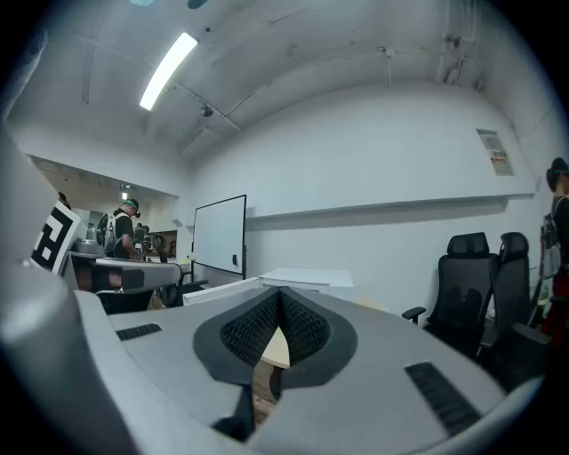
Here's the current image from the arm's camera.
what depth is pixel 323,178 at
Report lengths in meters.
approx. 1.215 meters
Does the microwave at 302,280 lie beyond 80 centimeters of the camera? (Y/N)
N
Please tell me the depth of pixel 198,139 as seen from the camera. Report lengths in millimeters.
approx. 2130 millimeters
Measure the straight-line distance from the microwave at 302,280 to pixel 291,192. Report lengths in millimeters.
approx. 984 millimeters
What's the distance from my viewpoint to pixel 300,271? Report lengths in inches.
approx. 29.5 inches
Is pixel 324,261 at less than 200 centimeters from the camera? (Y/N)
Y
